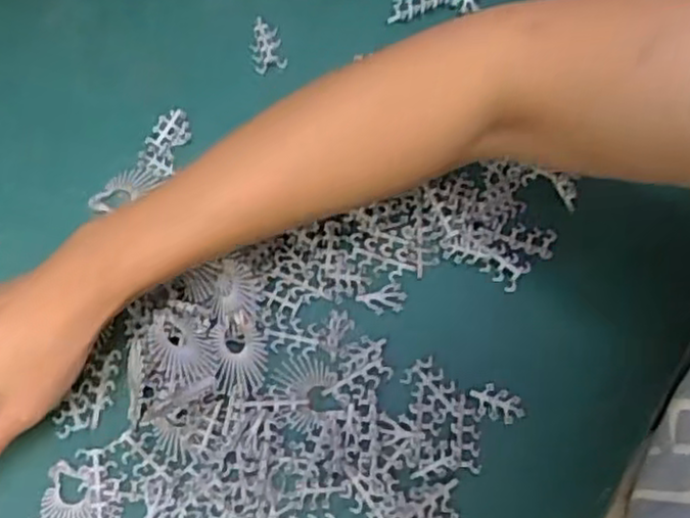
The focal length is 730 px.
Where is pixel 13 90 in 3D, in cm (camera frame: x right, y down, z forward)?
(-21.6, -11.0, 46.3)

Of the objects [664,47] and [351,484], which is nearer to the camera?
[664,47]

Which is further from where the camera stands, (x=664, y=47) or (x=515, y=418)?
(x=515, y=418)

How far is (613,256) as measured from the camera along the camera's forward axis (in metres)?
0.420

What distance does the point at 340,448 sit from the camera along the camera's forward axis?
0.378m

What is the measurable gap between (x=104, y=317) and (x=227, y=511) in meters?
0.121

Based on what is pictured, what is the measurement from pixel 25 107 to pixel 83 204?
78 millimetres

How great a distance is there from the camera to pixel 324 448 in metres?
0.379

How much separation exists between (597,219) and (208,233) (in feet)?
0.757

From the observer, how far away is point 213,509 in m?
0.366

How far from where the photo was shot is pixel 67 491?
1.212ft

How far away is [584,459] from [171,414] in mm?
215

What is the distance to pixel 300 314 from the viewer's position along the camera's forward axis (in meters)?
0.409

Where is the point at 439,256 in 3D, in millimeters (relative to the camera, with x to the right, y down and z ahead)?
(53, -1, 424)

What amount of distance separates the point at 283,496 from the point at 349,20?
0.313m

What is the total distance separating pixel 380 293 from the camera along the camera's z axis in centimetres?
41.5

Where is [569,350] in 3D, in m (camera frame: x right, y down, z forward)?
(0.120, 0.050, 0.401)

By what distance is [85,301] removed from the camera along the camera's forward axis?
0.320m

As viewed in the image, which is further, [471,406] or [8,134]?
[8,134]

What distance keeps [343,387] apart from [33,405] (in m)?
0.159

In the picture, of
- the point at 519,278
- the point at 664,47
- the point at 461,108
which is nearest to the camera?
the point at 664,47

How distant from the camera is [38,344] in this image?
1.040ft

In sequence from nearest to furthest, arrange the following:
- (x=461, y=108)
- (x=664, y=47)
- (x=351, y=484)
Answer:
(x=664, y=47)
(x=461, y=108)
(x=351, y=484)
